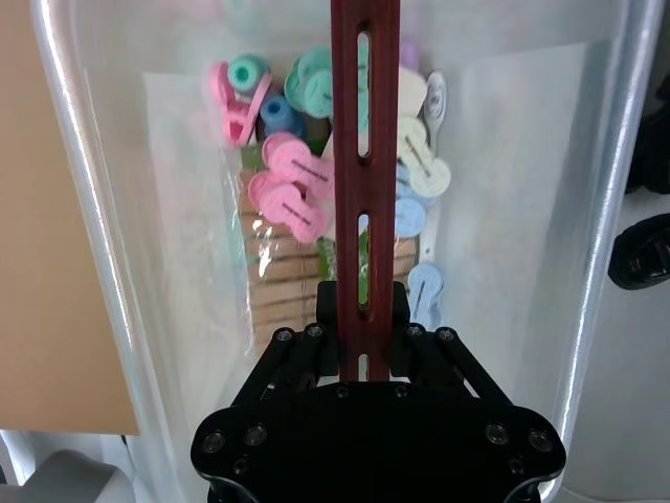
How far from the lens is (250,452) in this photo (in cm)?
10.5

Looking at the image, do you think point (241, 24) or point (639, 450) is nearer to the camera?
point (241, 24)

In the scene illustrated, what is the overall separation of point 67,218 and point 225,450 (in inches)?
13.58

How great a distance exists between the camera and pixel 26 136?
0.340 meters

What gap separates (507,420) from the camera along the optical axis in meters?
0.112

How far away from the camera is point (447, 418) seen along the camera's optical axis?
0.113 metres

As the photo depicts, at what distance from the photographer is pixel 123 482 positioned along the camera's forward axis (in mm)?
516

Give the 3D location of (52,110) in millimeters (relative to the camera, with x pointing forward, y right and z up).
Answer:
(331, -228, 115)

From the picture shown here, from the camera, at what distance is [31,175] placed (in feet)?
1.156

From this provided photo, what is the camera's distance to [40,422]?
455mm

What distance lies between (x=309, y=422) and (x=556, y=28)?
0.284 metres

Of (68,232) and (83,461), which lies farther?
(83,461)

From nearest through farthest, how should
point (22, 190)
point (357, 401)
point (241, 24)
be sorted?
point (357, 401) → point (241, 24) → point (22, 190)

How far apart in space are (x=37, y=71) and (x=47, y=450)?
581 millimetres

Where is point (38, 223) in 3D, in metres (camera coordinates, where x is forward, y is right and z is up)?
(0.369, -0.267, 0.026)

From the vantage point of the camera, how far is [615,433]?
0.984m

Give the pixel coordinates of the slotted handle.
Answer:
(365, 157)

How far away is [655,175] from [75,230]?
31.45 inches

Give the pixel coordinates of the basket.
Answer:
[95,210]
